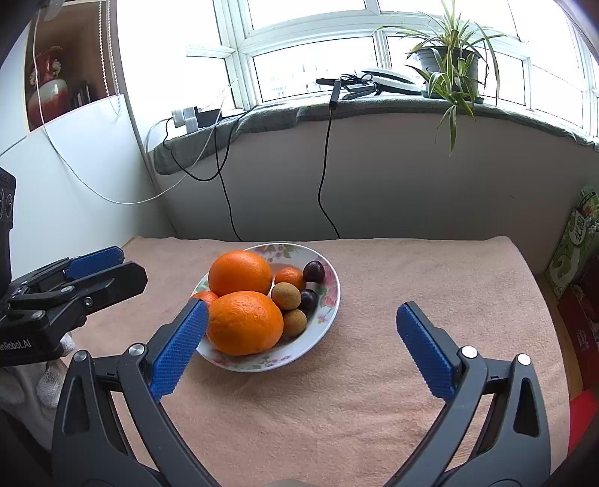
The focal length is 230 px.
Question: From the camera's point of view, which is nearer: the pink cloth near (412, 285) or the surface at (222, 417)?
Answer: surface at (222, 417)

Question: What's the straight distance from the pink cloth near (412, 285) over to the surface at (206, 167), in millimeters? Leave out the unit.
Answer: 475

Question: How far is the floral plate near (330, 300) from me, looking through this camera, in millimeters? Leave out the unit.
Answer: 225

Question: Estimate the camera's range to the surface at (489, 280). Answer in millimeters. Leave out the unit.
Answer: 214

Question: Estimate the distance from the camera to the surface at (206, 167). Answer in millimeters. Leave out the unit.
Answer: 483

